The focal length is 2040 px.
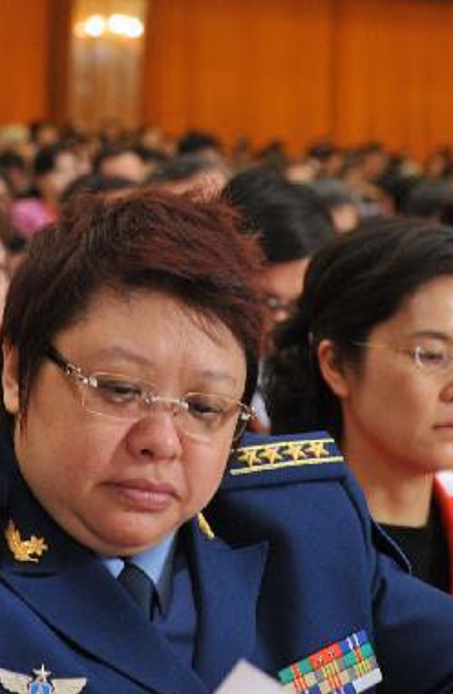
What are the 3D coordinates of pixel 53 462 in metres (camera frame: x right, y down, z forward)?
(-0.16, 0.11, 1.89)

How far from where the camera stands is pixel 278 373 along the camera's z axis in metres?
3.21

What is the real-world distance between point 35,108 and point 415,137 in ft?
14.3

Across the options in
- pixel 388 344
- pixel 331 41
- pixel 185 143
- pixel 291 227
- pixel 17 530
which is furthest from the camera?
pixel 331 41

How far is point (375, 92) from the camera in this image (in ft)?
69.8

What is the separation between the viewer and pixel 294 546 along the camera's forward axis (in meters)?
2.04

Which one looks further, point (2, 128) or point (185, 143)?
point (2, 128)

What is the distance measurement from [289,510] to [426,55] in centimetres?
1968

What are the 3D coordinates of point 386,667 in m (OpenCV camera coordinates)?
(0.16, 0.32, 2.09)

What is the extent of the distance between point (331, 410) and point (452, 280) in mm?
282

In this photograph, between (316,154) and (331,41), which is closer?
(316,154)

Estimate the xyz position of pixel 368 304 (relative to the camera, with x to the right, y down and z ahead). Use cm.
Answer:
(21, -6, 305)

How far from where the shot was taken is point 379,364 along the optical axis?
10.00 ft

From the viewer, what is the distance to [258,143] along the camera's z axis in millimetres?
20877

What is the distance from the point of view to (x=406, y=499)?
3049 millimetres

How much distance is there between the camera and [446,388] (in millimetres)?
3021

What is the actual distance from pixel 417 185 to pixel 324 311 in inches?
256

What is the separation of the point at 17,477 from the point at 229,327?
0.25 m

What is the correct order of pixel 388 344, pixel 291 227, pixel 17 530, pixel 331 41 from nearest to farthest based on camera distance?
pixel 17 530
pixel 388 344
pixel 291 227
pixel 331 41

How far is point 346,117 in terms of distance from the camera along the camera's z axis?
2125 cm

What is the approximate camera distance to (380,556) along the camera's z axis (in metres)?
2.15

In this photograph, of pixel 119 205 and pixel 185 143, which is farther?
pixel 185 143

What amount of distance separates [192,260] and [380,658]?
48cm
